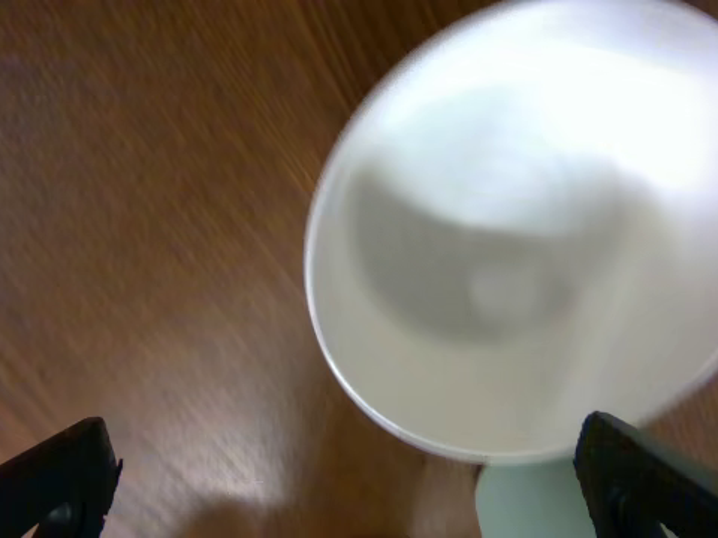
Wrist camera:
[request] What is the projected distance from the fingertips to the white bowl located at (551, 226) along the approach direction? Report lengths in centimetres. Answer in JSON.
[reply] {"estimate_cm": 8.1}
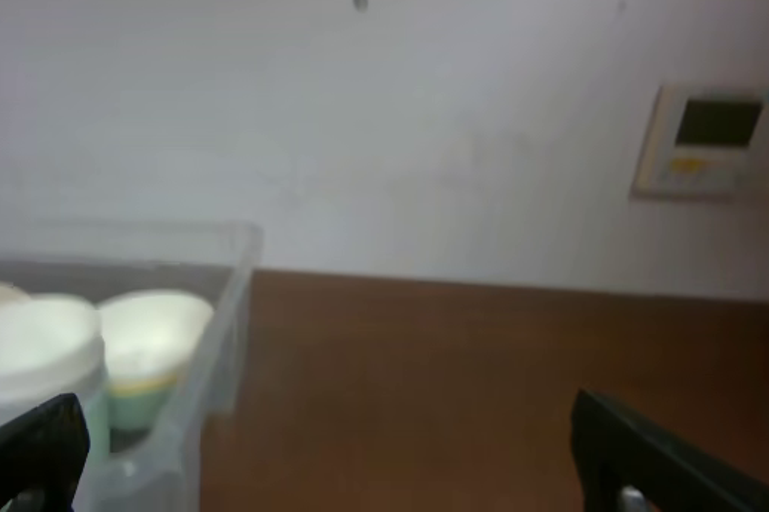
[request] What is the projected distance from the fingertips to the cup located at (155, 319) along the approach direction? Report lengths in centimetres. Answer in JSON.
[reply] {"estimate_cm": 27.8}
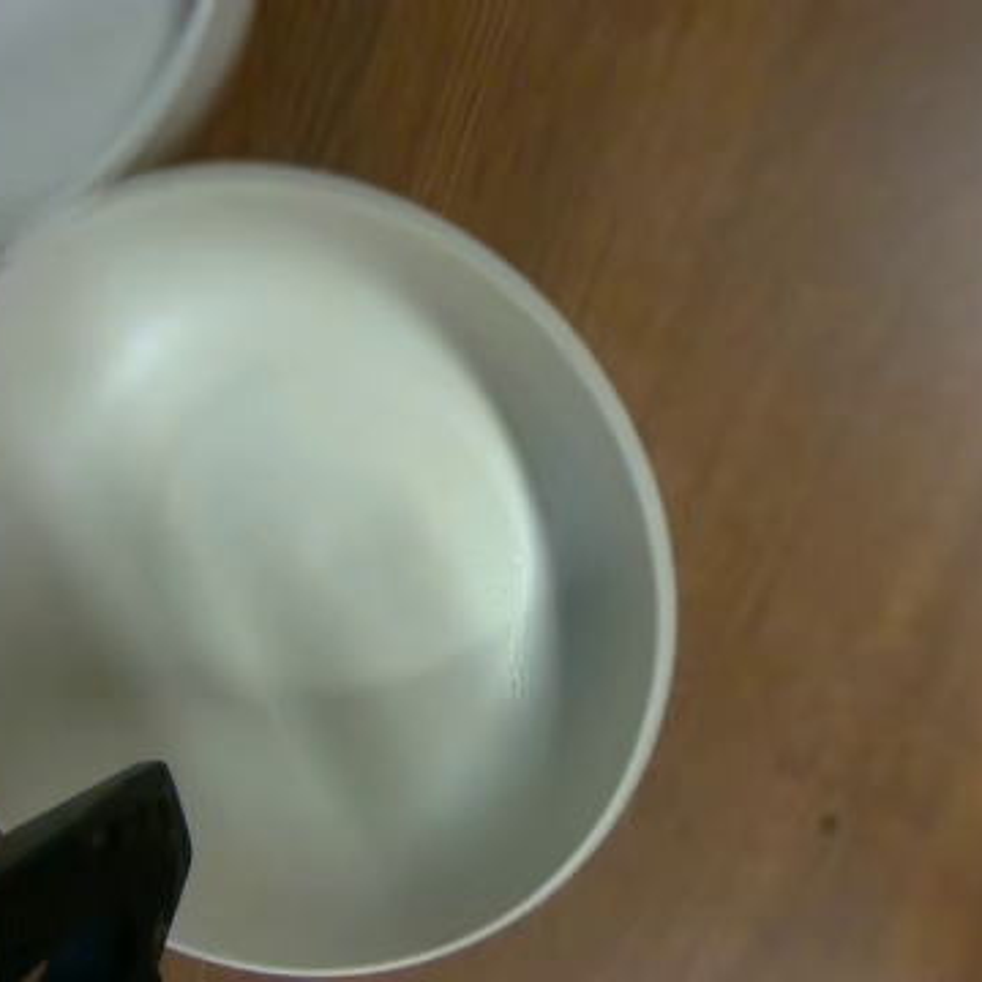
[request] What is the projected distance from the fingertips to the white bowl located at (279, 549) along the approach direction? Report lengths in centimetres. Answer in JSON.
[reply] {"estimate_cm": 16.0}
